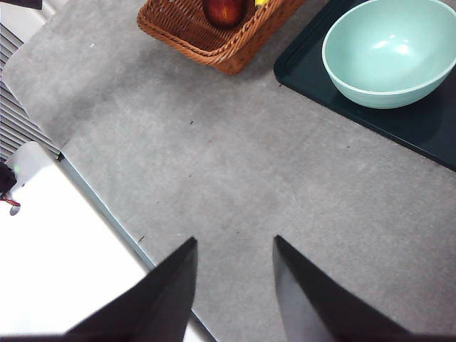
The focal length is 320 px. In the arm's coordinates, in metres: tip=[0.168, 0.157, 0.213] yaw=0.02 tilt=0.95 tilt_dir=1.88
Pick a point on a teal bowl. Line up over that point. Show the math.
Teal bowl: pixel (388, 51)
Where the gripper would land: (315, 309)
Error right in the image ≈ 0.113 m
Error up in the image ≈ 0.257 m
Image right, in the arm's axes = (cos(yaw), sin(yaw)) = (cos(0.02), sin(0.02)) = (1.000, 0.020)
Image up, in the arm's axes = (-sin(yaw), cos(yaw)) = (-0.020, 1.000)
Move = error right × image right + error up × image up = 0.113 × (1.000, 0.020) + 0.257 × (-0.020, 1.000) = (0.108, 0.259) m
Target = tip + move = (0.168, 0.157) + (0.108, 0.259) = (0.276, 0.416) m
Length of the move = √(0.108² + 0.259²) = 0.281 m
Lined up to begin with (within 0.02 m)? 0.281 ≥ 0.02, so no
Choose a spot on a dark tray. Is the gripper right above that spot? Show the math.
Dark tray: pixel (422, 126)
Where the gripper would land: (315, 309)
Error right in the image ≈ 0.122 m
Error up in the image ≈ 0.158 m
Image right, in the arm's axes = (cos(yaw), sin(yaw)) = (cos(0.02), sin(0.02)) = (1.000, 0.020)
Image up, in the arm's axes = (-sin(yaw), cos(yaw)) = (-0.020, 1.000)
Move = error right × image right + error up × image up = 0.122 × (1.000, 0.020) + 0.158 × (-0.020, 1.000) = (0.119, 0.160) m
Target = tip + move = (0.168, 0.157) + (0.119, 0.160) = (0.287, 0.317) m
Length of the move = √(0.119² + 0.160²) = 0.199 m
Lined up (within 0.02 m)? 0.199 ≥ 0.02, so no
